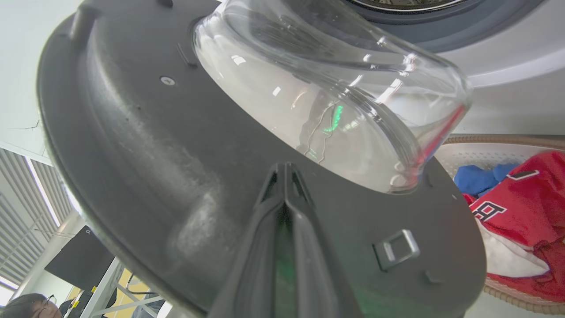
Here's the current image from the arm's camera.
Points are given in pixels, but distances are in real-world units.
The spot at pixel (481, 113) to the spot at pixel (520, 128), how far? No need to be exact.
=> 0.07 meters
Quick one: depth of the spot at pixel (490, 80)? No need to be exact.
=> 0.33 meters
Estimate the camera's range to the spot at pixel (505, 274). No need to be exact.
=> 0.34 meters
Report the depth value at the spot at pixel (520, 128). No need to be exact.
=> 0.39 meters
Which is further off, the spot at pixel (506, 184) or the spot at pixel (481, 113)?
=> the spot at pixel (481, 113)
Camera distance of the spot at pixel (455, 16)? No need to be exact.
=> 0.29 meters
